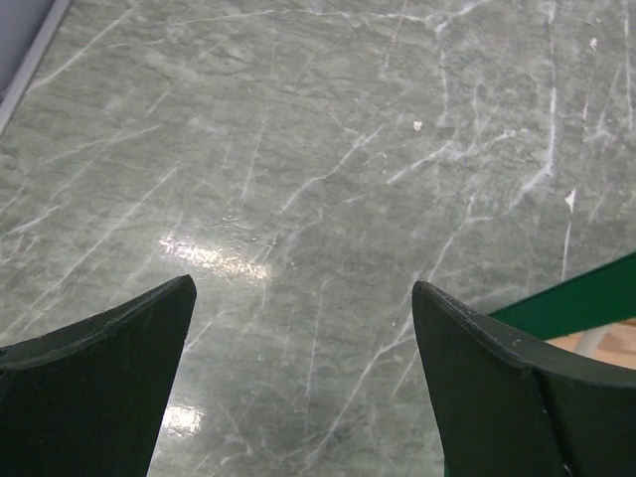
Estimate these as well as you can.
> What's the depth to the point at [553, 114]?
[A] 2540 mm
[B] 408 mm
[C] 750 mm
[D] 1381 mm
B
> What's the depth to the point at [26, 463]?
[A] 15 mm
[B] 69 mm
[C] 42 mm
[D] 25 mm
B
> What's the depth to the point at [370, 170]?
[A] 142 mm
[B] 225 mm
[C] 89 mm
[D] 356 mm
D
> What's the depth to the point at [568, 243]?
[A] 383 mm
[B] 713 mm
A
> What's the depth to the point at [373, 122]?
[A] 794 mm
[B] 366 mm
B
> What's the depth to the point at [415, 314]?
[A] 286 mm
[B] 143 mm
B
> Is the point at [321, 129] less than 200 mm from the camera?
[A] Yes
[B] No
B
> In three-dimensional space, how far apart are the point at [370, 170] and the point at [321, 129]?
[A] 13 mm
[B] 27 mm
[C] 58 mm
C
